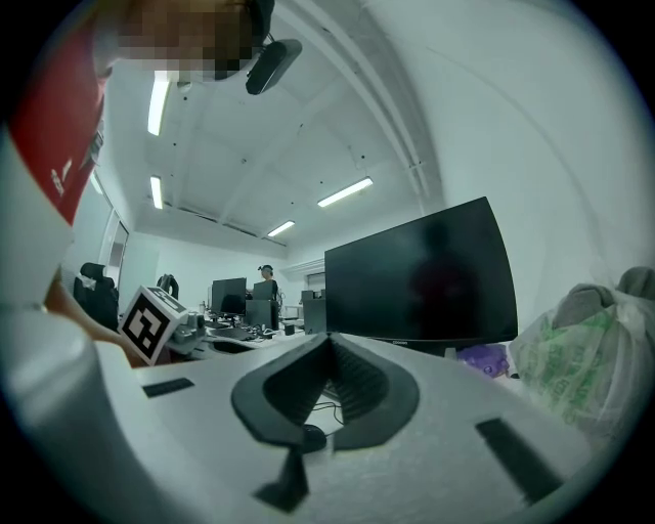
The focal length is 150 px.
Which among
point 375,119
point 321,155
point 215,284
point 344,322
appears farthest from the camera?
point 321,155

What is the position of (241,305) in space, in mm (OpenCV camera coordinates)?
(-843, 455, 1331)

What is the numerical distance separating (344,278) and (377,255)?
161 millimetres

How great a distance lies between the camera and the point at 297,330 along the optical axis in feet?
3.620

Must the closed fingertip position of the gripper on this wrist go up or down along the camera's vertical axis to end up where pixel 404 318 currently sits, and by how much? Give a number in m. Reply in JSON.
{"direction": "down", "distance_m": 0.124}

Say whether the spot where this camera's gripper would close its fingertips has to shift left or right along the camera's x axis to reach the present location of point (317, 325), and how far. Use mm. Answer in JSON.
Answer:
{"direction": "left", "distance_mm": 51}

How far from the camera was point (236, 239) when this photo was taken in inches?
183.58

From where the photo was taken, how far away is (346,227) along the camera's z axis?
4207 mm

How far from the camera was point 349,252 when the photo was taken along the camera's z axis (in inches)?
23.66

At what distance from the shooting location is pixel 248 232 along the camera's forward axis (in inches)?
196.73

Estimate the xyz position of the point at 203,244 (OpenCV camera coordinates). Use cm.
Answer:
(-371.4, -41.3, 381.7)

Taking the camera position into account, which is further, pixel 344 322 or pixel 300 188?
pixel 300 188

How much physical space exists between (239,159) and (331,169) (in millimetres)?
1792

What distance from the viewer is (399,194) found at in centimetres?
326.2

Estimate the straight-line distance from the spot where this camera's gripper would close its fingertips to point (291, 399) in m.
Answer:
0.050

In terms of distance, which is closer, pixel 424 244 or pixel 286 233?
pixel 424 244

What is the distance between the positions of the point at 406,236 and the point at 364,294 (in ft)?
0.774

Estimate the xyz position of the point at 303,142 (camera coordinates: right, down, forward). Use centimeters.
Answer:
(-43.2, -194.6, 223.7)

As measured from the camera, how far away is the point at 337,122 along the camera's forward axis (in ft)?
6.232

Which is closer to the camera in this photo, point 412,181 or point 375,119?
point 375,119

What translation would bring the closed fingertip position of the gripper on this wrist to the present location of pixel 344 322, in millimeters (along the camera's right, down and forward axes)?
(65, 192, 450)

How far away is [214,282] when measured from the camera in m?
1.551

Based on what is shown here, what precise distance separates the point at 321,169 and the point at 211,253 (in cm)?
389.4

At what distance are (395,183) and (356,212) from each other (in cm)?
124.4

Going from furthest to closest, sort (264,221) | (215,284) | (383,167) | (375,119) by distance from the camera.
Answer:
(264,221) > (383,167) > (375,119) > (215,284)

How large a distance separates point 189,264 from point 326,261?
4734mm

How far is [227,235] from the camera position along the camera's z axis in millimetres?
4446
